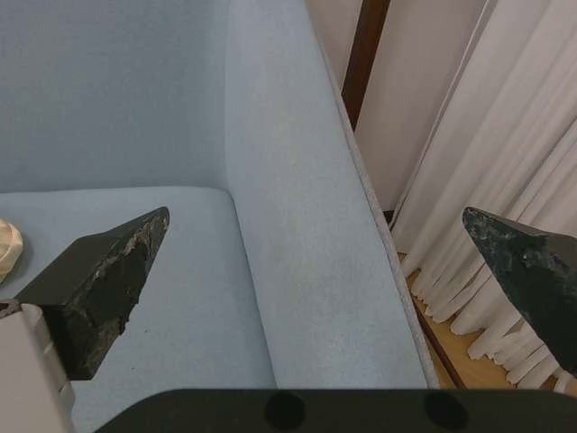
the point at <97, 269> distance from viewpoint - 0.068 m
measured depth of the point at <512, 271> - 0.085 m
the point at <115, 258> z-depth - 0.074 m
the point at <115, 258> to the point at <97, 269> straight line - 0.007 m
